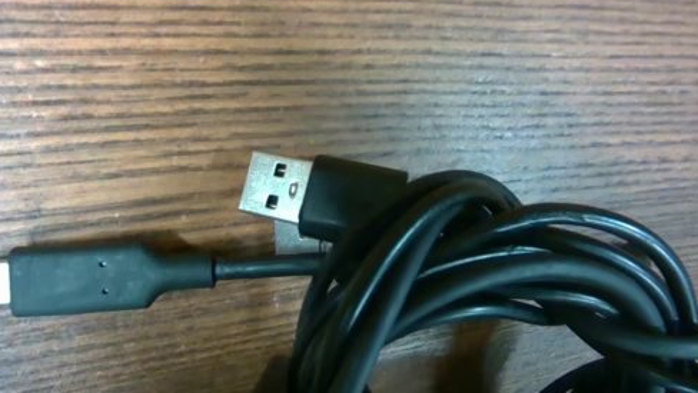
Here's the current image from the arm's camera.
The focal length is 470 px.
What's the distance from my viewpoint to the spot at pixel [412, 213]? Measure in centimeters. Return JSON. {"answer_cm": 7.9}
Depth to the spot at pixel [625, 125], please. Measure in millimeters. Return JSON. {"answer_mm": 133}
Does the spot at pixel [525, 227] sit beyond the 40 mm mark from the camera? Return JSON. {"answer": true}
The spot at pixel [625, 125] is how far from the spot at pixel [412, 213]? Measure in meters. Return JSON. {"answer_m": 0.087}
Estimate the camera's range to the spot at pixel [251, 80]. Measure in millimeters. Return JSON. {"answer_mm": 91}
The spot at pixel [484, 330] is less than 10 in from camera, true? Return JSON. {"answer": true}
